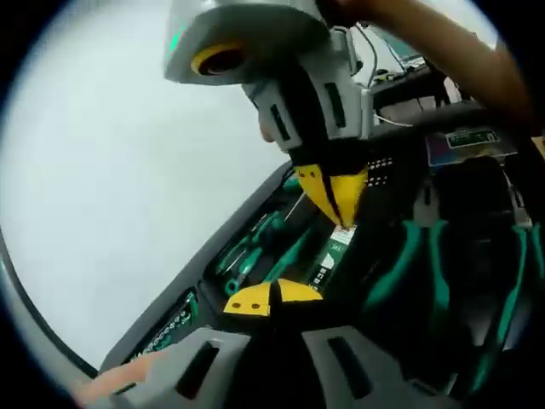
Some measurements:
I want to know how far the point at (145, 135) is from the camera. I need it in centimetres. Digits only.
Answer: 39.8
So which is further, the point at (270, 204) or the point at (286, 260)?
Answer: point at (270, 204)
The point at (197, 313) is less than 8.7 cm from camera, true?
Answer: No
